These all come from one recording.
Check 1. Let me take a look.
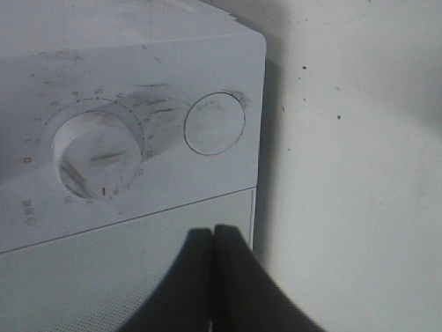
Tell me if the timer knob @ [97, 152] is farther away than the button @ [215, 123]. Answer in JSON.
{"estimate": false}

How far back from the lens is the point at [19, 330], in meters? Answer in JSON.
{"estimate_m": 0.233}

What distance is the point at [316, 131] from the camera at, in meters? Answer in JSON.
{"estimate_m": 0.223}

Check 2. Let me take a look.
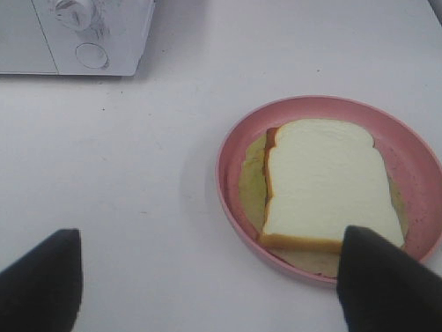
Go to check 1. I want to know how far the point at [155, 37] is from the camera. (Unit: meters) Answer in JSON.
{"estimate_m": 0.205}

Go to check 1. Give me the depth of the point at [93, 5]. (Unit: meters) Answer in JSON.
{"estimate_m": 0.265}

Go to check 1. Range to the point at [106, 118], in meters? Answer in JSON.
{"estimate_m": 0.196}

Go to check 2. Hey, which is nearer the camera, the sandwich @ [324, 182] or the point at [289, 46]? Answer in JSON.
{"estimate": "sandwich @ [324, 182]"}

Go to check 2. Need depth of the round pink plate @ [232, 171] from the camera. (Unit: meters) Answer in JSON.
{"estimate_m": 0.424}

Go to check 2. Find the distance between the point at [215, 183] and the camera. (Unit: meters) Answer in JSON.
{"estimate_m": 0.432}

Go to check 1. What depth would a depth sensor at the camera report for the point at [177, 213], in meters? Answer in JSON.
{"estimate_m": 0.245}

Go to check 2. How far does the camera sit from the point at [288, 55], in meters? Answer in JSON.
{"estimate_m": 0.562}

